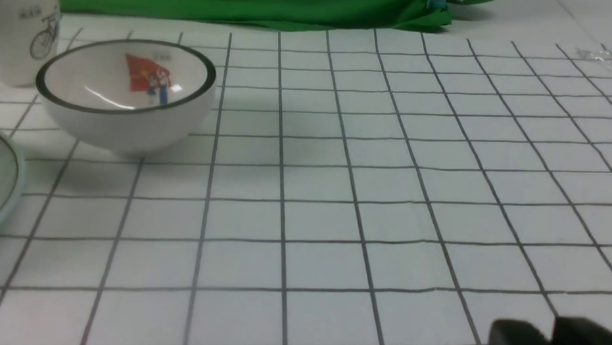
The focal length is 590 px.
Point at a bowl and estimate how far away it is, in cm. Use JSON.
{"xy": [125, 91], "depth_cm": 43.8}
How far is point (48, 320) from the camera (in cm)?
29.6
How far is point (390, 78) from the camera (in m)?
0.571
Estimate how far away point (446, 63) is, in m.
0.609
